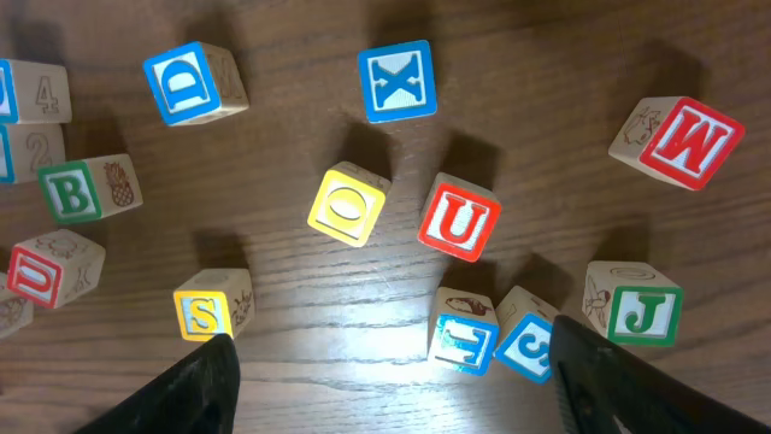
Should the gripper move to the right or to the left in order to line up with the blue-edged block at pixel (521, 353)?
right
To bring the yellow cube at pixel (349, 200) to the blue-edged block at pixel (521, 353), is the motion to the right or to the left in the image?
right
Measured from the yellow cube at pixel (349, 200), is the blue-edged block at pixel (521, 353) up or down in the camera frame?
down
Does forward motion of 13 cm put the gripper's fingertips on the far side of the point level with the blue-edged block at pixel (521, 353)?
yes
